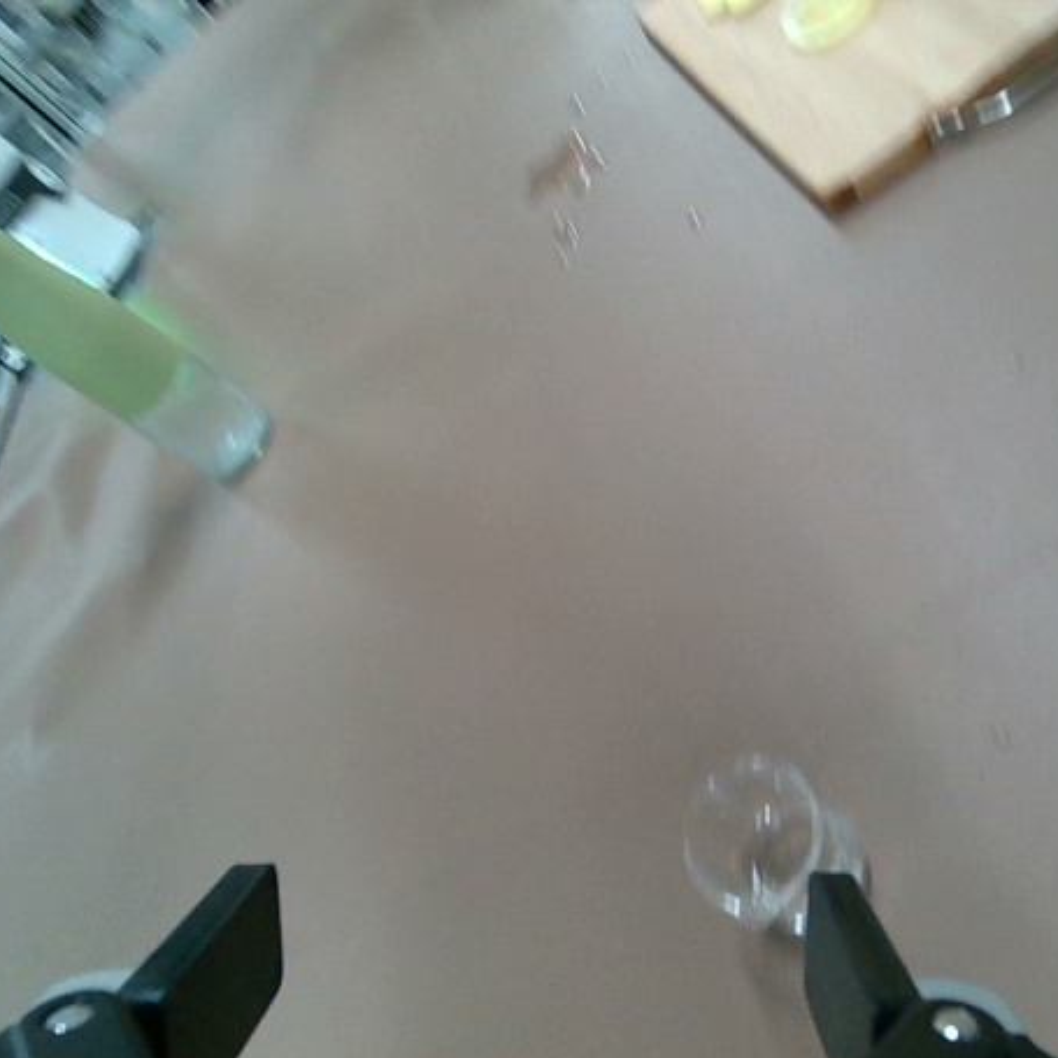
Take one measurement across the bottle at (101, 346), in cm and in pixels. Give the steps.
Actual size ≈ 6.6 cm
Endpoints: (75, 387), (127, 307)
Size in pixels = √((127 - 75)² + (387 - 307)²) = 95 px
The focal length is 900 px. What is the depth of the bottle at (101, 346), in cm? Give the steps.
Distance = focal length · actual size / size in pixels = 900 · 6.6 / 95 = 62.5 cm
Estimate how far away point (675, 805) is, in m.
0.375
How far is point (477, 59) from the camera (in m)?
0.857
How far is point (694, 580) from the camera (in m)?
0.426
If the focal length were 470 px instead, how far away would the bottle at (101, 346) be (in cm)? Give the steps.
Distance = focal length · actual size / size in pixels = 470 · 6.6 / 95 = 32.7 cm
